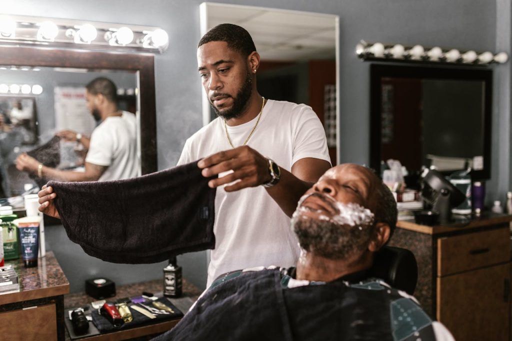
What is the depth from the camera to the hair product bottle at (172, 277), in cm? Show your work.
Edge pixels: (173, 257), (173, 298)
Physical span across the view: about 19.0 cm
Span in pixels = 298 - 257 = 41 px
Focal length: about 470 px
Distance = focal length * physical span / span in pixels = 470 * 19.0 / 41 = 217.8 cm
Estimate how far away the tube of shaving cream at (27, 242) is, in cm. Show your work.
Edge pixels: (27, 217), (27, 267)
Physical span across the view: about 20.9 cm
Span in pixels = 267 - 217 = 50 px
Distance = focal length * physical span / span in pixels = 470 * 20.9 / 50 = 196.5 cm
